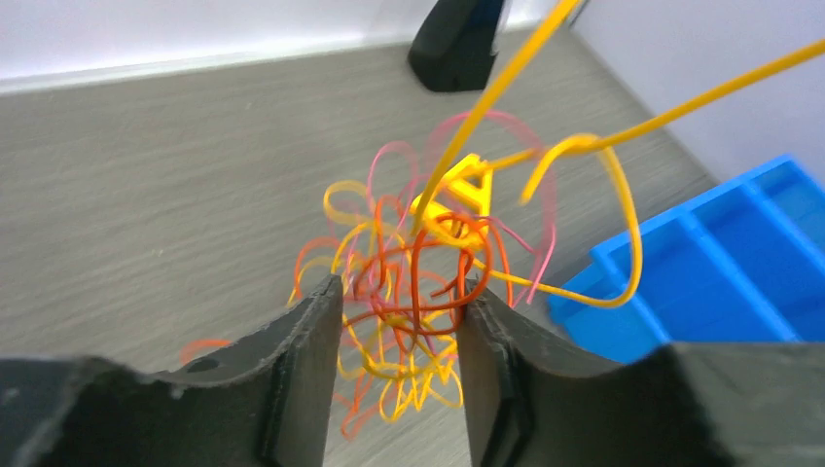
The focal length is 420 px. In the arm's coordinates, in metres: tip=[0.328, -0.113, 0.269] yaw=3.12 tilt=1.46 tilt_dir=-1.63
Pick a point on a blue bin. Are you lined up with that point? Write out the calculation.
Blue bin: pixel (732, 287)
Where the gripper would land, going straight down: (325, 418)
Gap right in the image ≈ 0.394 m
Gap up in the image ≈ 0.125 m
Image right, in the arm's axes = (cos(yaw), sin(yaw)) = (cos(3.12), sin(3.12)) = (-1.000, 0.022)
Image up, in the arm's axes = (-sin(yaw), cos(yaw)) = (-0.022, -1.000)
Move = gap right × image right + gap up × image up = 0.394 × (-1.000, 0.022) + 0.125 × (-0.022, -1.000) = (-0.397, -0.116) m
Target = tip + move = (0.328, -0.113) + (-0.397, -0.116) = (-0.069, -0.229) m
Length of the move = √((-0.397)² + (-0.116)²) = 0.414 m
Lined up (within 0.02 m)? 0.414 ≥ 0.02, so no
